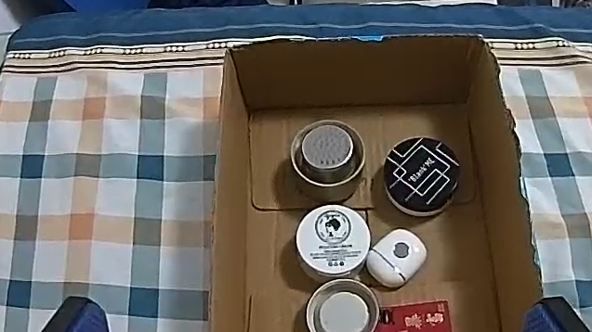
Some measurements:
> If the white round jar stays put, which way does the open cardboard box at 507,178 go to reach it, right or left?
left
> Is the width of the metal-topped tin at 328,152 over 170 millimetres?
no
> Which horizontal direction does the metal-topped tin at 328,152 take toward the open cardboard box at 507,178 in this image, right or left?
right
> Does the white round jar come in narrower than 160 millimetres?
yes
